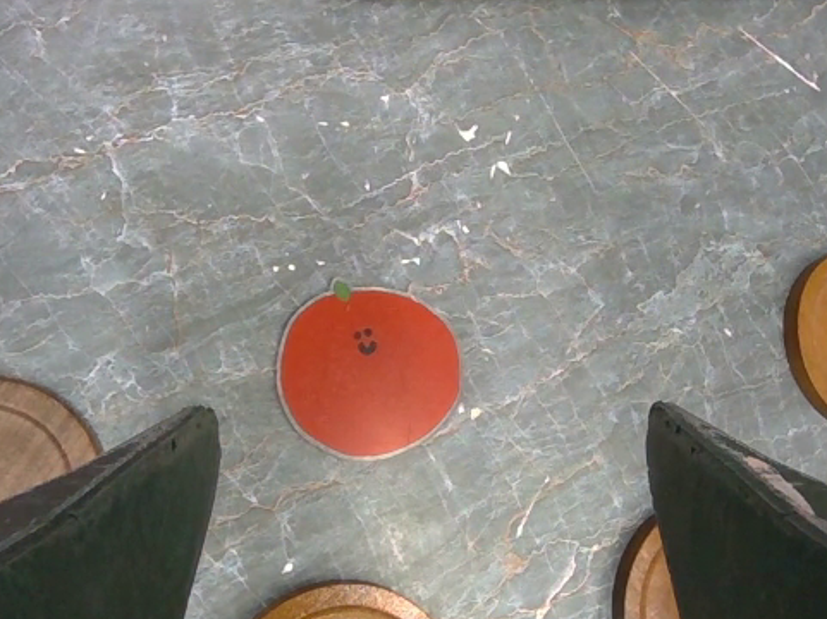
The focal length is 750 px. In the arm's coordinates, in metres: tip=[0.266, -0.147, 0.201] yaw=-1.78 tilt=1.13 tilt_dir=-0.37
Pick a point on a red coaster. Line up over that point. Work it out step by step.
Red coaster: pixel (368, 372)
Where the gripper would land: (291, 459)
Gap right in the image ≈ 0.033 m
Gap up in the image ≈ 0.040 m
Image right, in the arm's axes = (cos(yaw), sin(yaw)) = (cos(-1.78), sin(-1.78)) = (-0.208, -0.978)
Image up, in the arm's axes = (-sin(yaw), cos(yaw)) = (0.978, -0.208)
Move = gap right * image right + gap up * image up = 0.033 * (-0.208, -0.978) + 0.040 * (0.978, -0.208) = (0.032, -0.041) m
Goal = tip + move = (0.266, -0.147) + (0.032, -0.041) = (0.298, -0.188) m
Length of the move = sqrt(0.032^2 + (-0.041)^2) = 0.052 m
Lined up before moving (within 0.02 m)? 0.052 >= 0.02, so no
